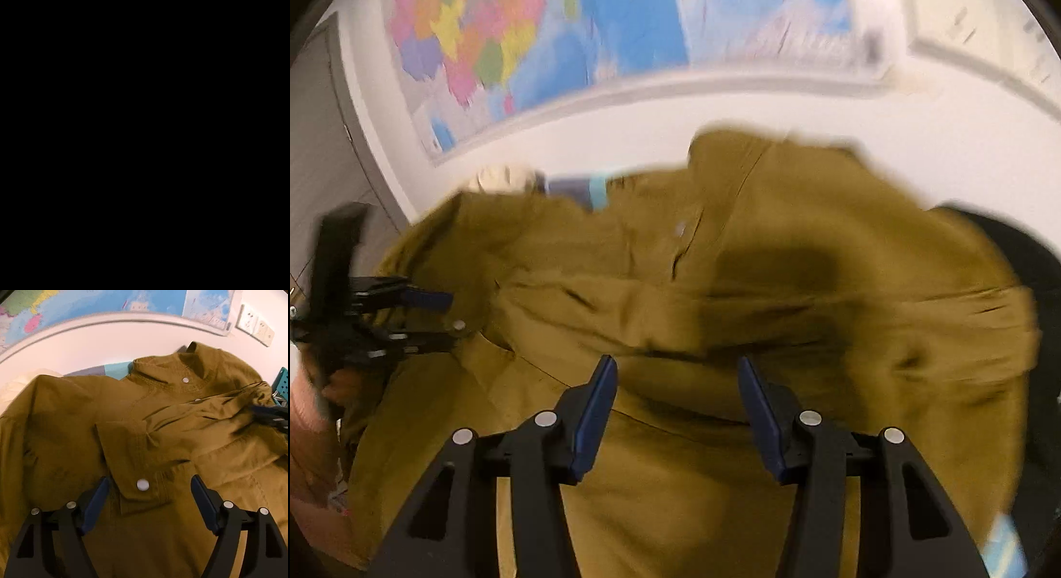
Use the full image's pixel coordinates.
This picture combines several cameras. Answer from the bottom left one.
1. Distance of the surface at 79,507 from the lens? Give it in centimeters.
6.6 centimeters.
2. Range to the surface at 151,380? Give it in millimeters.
243 millimeters.
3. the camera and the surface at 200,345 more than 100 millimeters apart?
Yes.
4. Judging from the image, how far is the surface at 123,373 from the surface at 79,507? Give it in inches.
9.9 inches.
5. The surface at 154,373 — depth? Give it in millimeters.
243 millimeters.
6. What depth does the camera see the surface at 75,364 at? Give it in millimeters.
213 millimeters.
